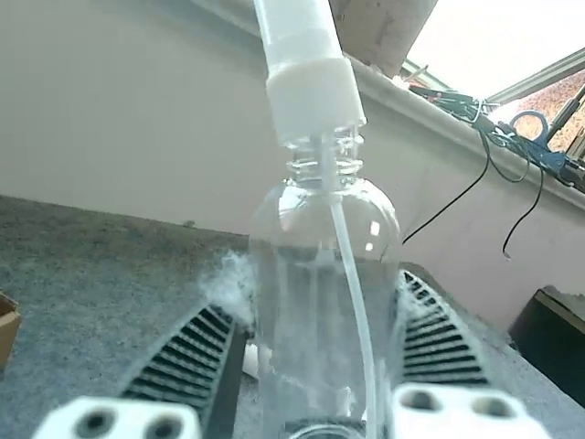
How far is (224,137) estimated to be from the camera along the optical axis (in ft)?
1.641

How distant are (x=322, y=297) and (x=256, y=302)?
0.019 meters

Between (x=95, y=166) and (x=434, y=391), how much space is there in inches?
18.01

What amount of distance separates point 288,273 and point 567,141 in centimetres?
97.0

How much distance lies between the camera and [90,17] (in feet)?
1.294

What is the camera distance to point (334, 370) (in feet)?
0.357

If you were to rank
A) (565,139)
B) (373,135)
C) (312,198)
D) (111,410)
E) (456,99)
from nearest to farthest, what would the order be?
(111,410) < (312,198) < (373,135) < (456,99) < (565,139)

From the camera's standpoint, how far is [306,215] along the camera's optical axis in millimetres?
105

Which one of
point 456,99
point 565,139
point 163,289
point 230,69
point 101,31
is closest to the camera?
point 163,289

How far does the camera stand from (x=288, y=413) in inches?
4.51

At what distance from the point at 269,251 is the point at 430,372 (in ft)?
0.158

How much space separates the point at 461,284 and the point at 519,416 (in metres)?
0.864

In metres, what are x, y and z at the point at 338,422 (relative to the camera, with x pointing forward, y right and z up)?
(0.109, 0.012, -0.054)

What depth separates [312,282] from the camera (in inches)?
4.19

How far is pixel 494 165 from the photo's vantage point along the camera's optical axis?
73.1 centimetres

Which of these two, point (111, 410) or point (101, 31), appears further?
point (101, 31)

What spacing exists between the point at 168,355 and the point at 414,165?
0.617 metres

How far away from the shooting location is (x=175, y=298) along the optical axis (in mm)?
358

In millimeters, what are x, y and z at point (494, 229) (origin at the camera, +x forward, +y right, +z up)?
(825, 403, -21)

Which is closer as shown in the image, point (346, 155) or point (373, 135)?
point (346, 155)

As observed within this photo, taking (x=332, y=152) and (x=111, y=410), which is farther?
(x=332, y=152)

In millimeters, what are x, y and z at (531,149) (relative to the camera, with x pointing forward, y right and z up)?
(762, 441, 126)

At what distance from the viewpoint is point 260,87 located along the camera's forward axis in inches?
19.42
